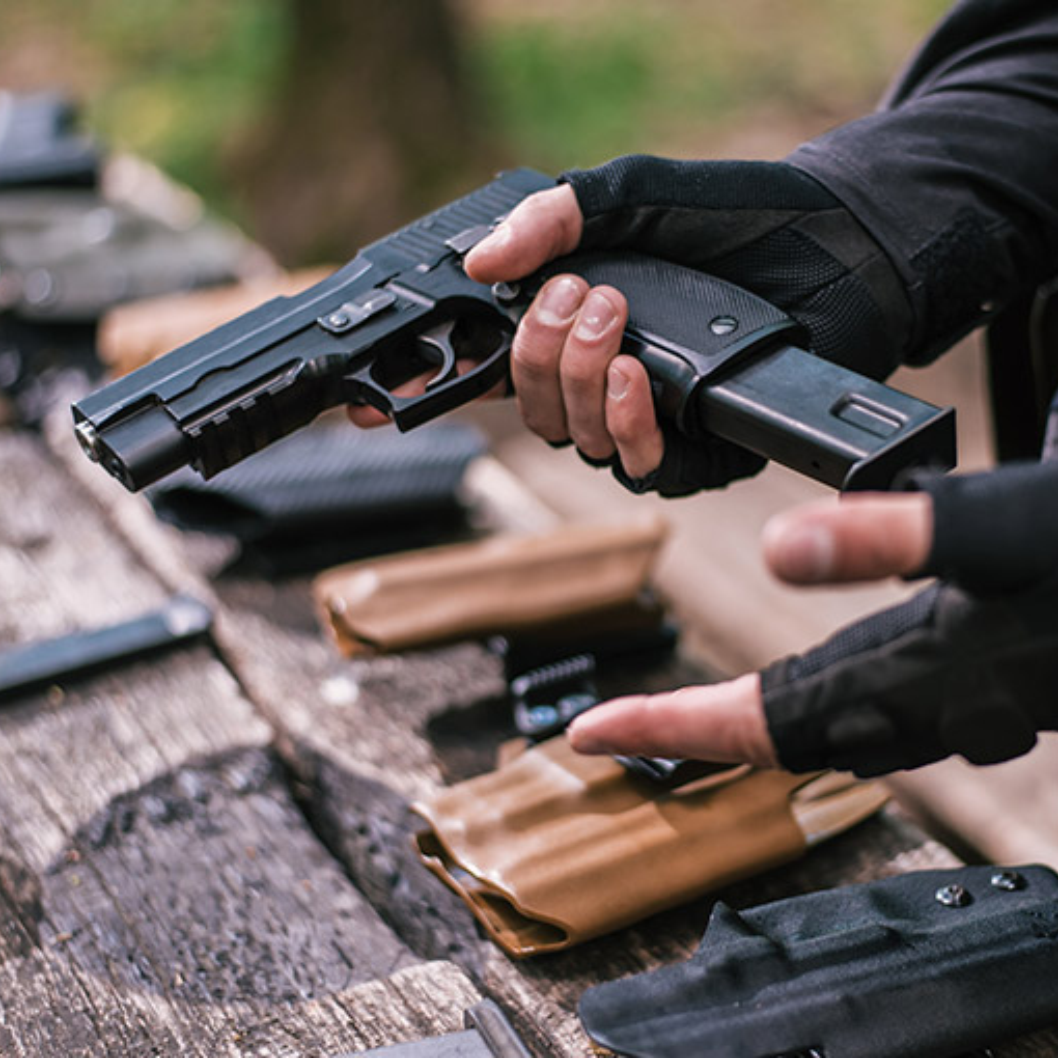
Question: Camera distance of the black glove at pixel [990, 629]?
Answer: Its depth is about 48.5 centimeters.

